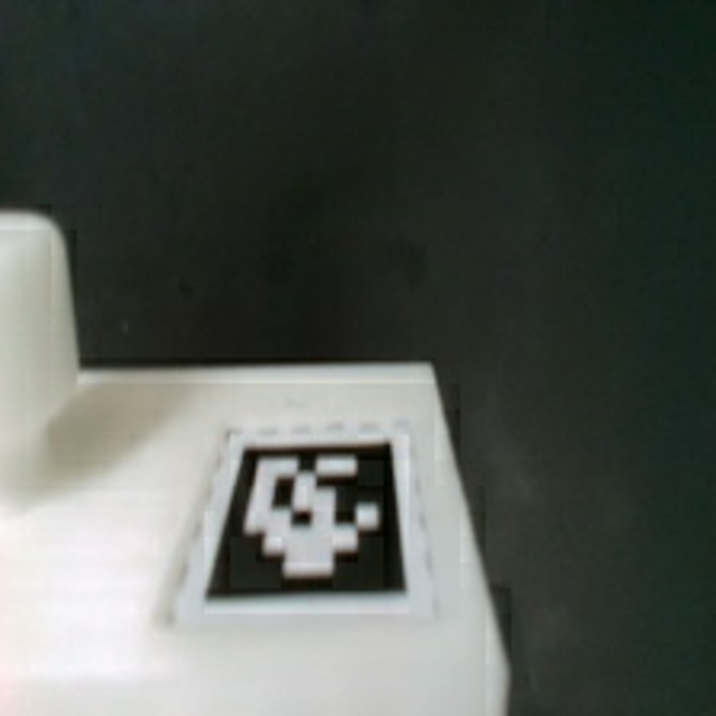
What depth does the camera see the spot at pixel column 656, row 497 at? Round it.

0.14 m.

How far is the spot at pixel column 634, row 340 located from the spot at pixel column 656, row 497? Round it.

0.03 m.

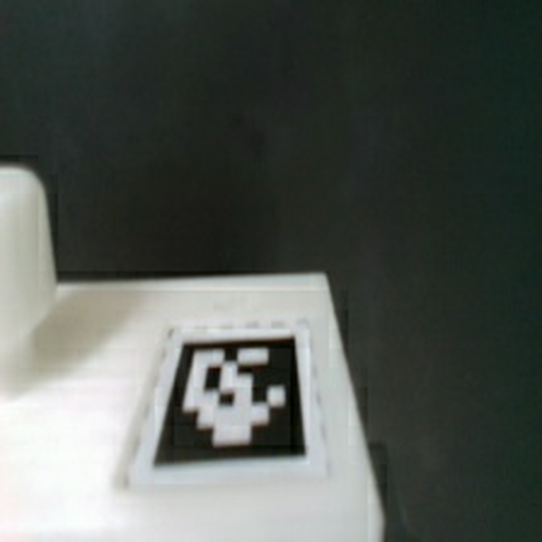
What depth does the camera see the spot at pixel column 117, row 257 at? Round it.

0.14 m.

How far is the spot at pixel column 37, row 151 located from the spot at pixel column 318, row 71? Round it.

0.10 m.

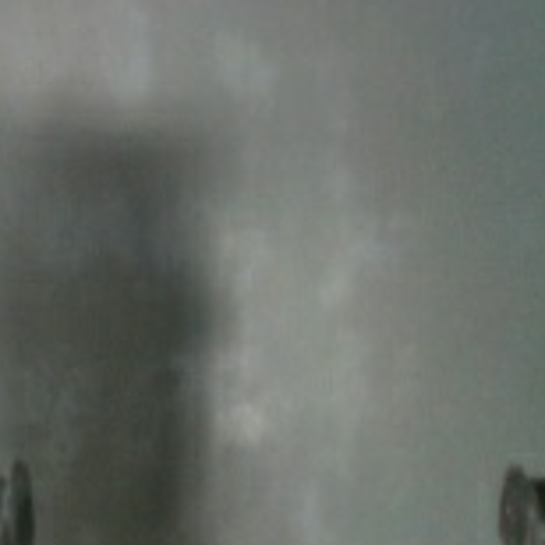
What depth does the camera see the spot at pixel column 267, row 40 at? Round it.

0.14 m.

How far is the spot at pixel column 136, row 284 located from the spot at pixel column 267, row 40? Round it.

0.05 m.

